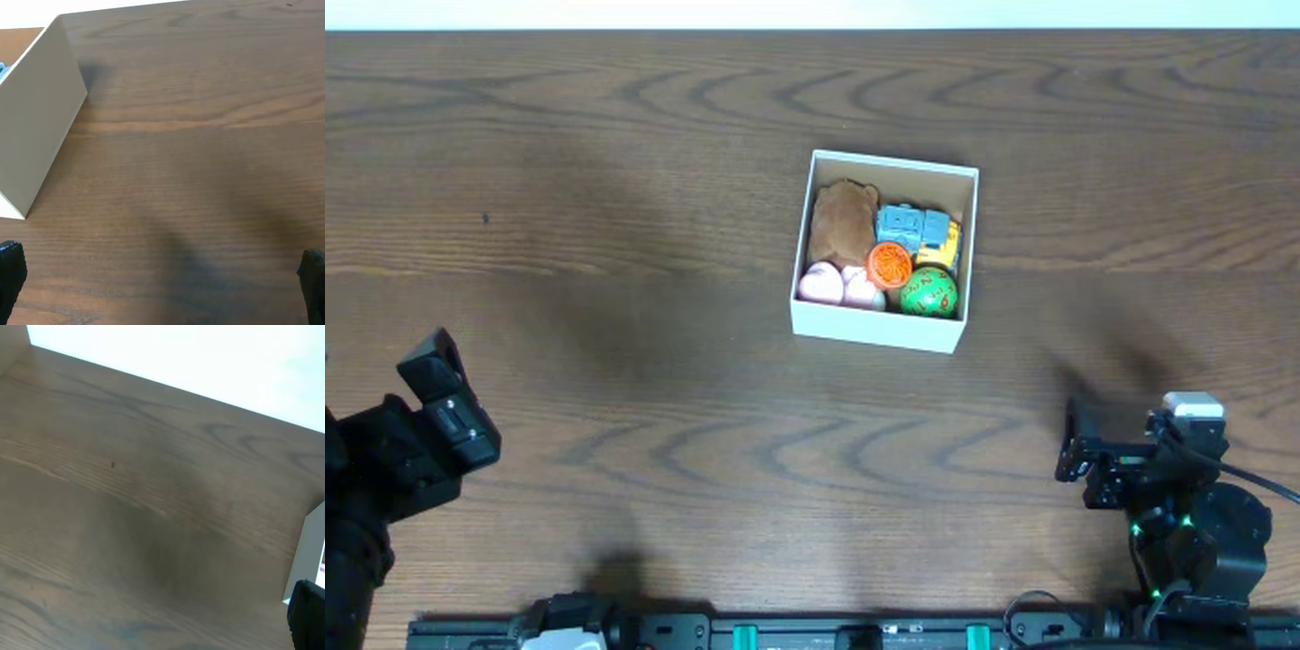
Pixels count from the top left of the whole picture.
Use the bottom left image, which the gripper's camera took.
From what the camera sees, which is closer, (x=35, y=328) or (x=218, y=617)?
(x=218, y=617)

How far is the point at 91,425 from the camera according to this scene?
69.5 centimetres

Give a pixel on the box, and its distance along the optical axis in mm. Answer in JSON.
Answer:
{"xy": [311, 553], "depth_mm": 531}

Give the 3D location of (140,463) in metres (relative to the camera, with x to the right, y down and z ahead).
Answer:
(-0.048, -0.051, 0.660)

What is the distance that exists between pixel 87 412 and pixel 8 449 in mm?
193

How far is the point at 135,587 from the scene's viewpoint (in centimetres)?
52.9

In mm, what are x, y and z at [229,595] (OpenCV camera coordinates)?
(113, 184, 544)

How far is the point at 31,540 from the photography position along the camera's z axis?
0.545 m

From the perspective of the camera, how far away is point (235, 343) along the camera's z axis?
0.646m

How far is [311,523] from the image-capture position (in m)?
0.599

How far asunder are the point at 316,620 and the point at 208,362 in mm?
690

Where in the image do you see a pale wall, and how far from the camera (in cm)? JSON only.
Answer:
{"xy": [259, 361], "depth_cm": 66.4}

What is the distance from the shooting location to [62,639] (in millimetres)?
473

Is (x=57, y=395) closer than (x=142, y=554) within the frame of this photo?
No

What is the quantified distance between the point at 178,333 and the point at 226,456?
0.921 feet

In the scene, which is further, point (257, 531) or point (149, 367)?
point (149, 367)

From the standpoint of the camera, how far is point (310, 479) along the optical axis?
0.692 m

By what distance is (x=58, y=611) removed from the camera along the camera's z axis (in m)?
0.492

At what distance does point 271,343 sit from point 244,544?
1.285ft
